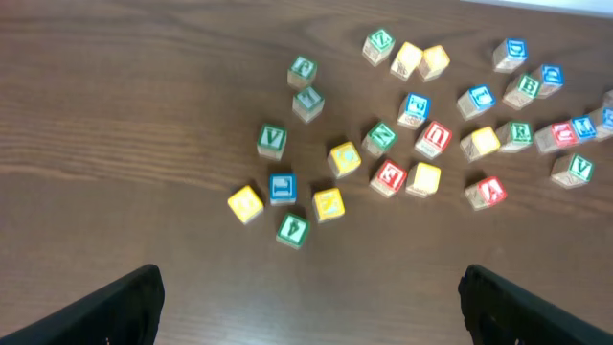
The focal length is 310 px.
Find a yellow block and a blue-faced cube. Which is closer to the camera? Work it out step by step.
Yellow block: pixel (329, 200), depth ≈ 36.4 cm
Blue-faced cube: pixel (416, 103), depth ≈ 40.8 cm
Depths: 36.4 < 40.8
Closer to the camera: yellow block
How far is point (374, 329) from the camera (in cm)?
35.9
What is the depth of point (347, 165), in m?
0.378
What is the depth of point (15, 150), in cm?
37.8
